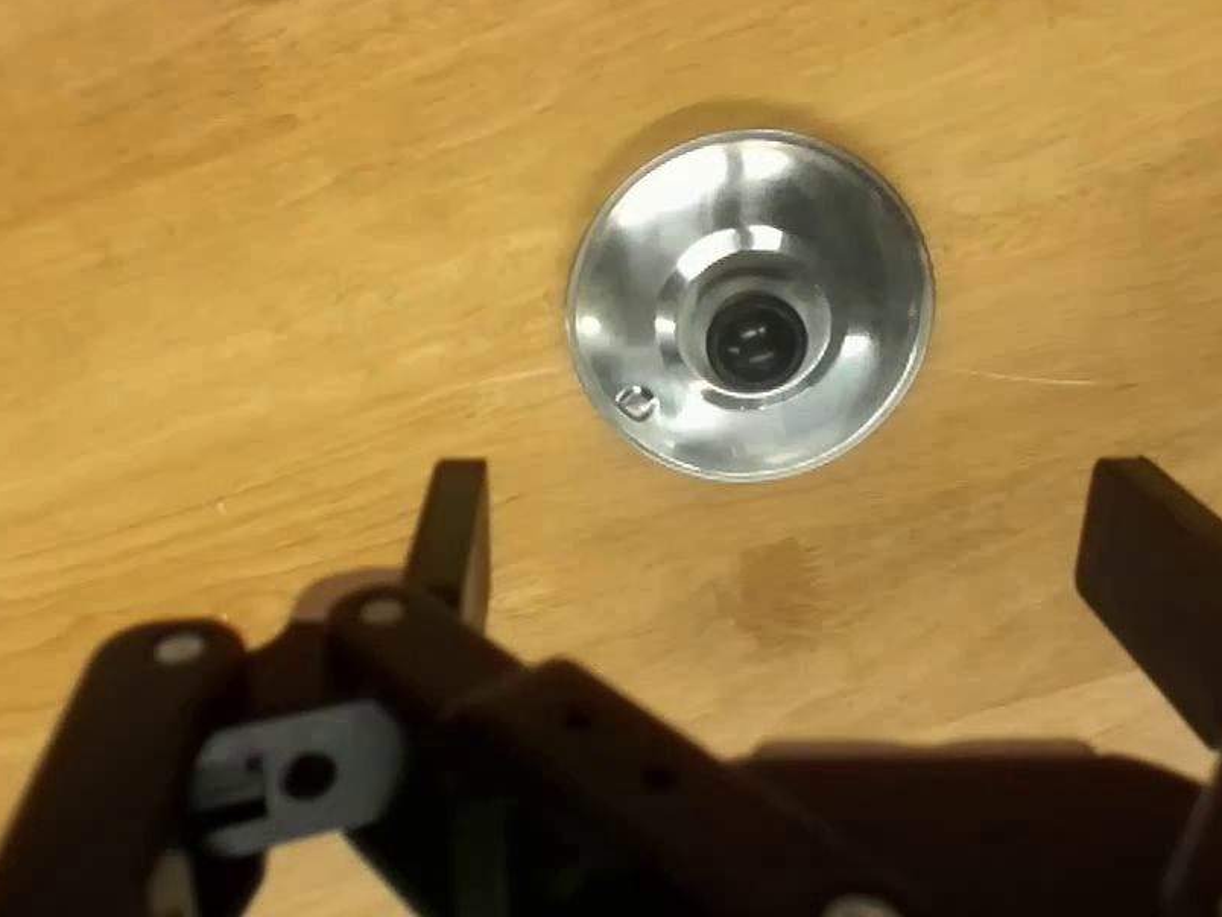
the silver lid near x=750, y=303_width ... 0.09 metres
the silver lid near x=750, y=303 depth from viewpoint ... 0.27 metres
